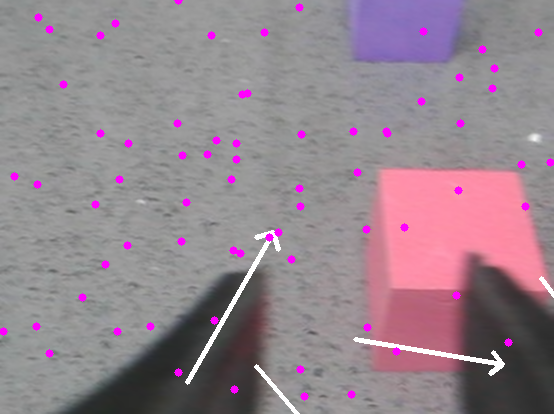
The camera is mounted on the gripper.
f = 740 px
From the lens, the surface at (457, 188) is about 30.3 centimetres away.
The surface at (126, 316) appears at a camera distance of 33.6 centimetres.
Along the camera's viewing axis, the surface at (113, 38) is 46.2 centimetres out.
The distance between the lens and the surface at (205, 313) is 10.1 centimetres.
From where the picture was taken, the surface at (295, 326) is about 33.0 centimetres away.
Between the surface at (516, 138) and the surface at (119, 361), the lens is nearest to the surface at (119, 361).
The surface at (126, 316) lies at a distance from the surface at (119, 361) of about 2.1 centimetres.
